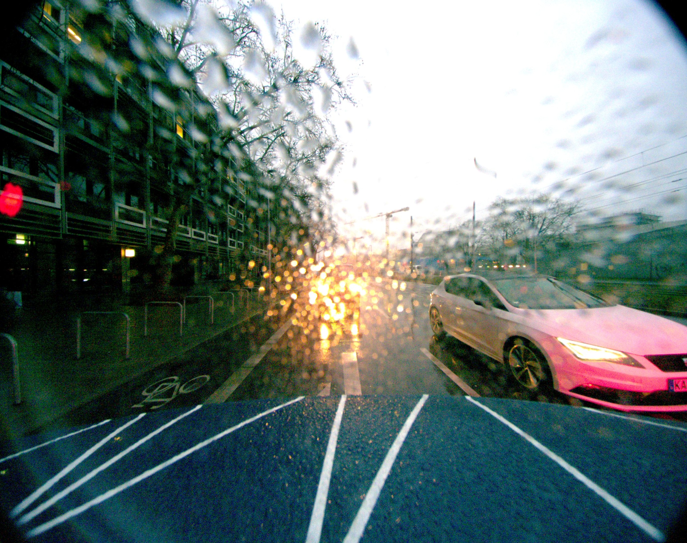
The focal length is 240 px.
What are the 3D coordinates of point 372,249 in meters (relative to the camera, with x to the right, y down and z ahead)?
(7.84, -6.85, 68.09)

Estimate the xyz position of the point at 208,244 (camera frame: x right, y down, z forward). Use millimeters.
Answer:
(-13560, -2935, 24076)

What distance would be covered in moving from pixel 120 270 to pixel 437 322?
19.7 metres

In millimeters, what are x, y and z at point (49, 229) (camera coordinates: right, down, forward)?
(-14014, -2118, 11460)

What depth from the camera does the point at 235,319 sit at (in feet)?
29.2

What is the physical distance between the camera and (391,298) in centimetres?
1376

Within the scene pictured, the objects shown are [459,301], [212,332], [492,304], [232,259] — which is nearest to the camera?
[459,301]

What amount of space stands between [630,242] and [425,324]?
4772 centimetres

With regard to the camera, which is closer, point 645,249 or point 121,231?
point 121,231

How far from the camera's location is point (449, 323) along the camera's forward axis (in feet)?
15.6

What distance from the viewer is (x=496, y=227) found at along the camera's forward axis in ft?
187

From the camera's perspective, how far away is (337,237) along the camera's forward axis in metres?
61.1

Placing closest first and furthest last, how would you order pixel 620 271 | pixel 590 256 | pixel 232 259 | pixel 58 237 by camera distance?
pixel 58 237 → pixel 232 259 → pixel 620 271 → pixel 590 256

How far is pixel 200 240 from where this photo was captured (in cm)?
2258

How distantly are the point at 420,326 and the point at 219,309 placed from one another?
8857mm

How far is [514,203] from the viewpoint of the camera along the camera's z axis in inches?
2687

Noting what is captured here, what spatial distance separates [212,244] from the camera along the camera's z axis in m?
26.8

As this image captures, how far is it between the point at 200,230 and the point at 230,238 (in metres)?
5.08

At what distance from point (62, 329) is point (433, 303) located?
408 inches

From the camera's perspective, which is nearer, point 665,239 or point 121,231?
point 121,231

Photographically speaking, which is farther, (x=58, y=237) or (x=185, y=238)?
(x=185, y=238)

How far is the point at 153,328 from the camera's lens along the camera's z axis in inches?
287

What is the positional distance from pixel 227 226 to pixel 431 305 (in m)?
28.4
